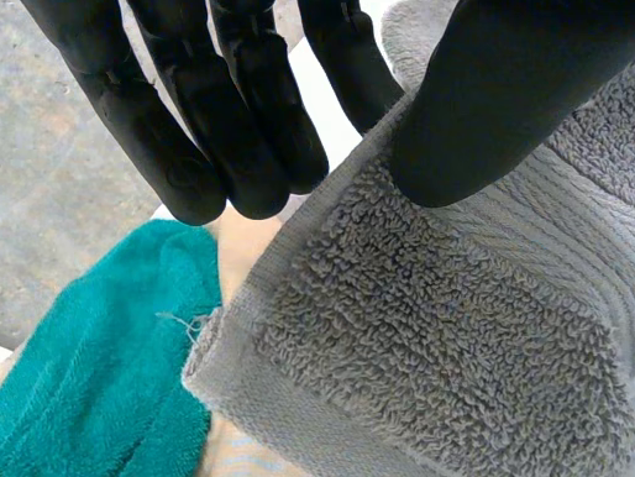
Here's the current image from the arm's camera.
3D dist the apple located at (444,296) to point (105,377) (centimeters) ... not in this picture
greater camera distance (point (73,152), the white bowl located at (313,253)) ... white bowl not visible
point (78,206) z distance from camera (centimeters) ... 56.1
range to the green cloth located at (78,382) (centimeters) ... 29.2
